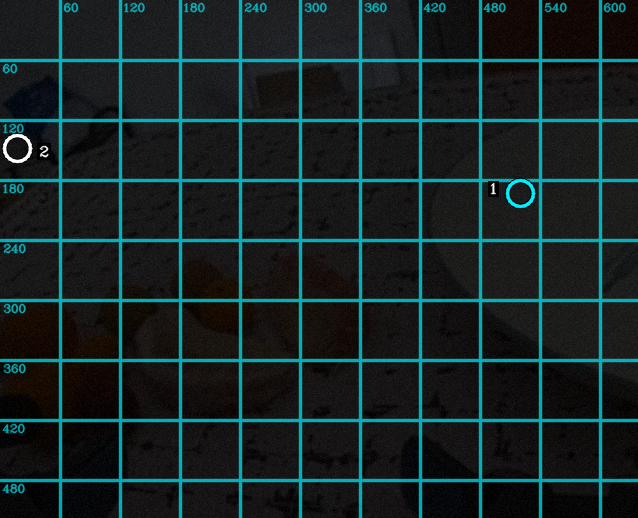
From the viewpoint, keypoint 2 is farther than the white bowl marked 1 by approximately 1.576m.
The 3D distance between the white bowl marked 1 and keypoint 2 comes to 1.981m.
